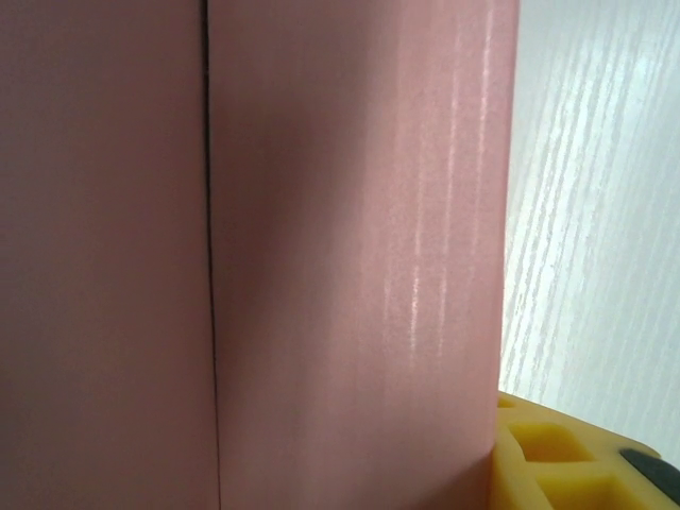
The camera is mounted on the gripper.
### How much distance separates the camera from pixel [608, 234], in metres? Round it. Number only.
0.16

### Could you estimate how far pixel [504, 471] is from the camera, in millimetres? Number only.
58

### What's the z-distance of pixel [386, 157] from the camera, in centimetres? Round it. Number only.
5

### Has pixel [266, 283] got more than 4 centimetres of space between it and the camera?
yep

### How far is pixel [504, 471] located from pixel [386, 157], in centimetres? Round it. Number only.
5

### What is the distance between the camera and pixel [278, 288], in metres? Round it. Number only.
0.06

